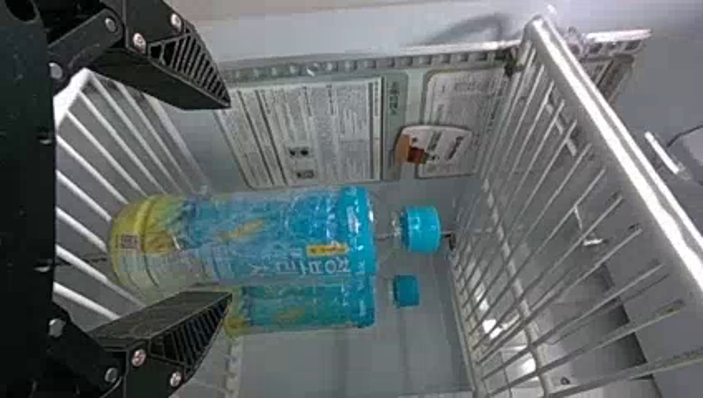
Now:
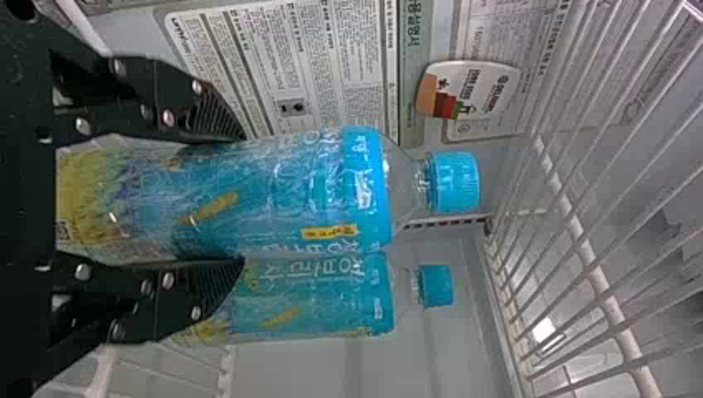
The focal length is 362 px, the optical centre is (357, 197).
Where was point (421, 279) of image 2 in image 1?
[396, 286]
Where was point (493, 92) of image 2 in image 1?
[452, 146]
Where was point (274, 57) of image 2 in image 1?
[289, 119]
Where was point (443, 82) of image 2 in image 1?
[415, 139]
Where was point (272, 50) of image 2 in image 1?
[288, 114]
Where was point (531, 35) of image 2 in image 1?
[478, 110]
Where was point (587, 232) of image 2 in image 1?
[512, 253]
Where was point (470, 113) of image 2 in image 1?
[435, 160]
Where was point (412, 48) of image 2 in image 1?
[392, 116]
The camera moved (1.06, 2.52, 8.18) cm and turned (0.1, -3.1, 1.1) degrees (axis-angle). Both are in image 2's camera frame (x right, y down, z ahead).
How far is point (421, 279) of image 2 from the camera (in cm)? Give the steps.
In image 1: (396, 286)
Lens distortion: small
Without the rotation = (396, 286) rotated by (-0.1, 3.1, -1.1) degrees = (418, 286)
Shift in y = 286 - 279 = 7 px, too small to triangulate
Estimated depth ~ 26.1 cm
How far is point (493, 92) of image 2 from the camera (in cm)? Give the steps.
In image 1: (452, 146)
Lens distortion: small
Without the rotation = (452, 146) rotated by (-0.1, 3.1, -1.1) degrees = (472, 144)
Shift in y = 144 - 92 = 52 px
Pixels from centre = 144 - 197 = -53 px
Depth = (focal length * move down - pixels from centre * move ahead) / shift = (362 * 2.52 - (-53) * 8.18) / 52 = (912.24 - (-433.54)) / 52 = 1345.78 / 52 = 25.9 cm
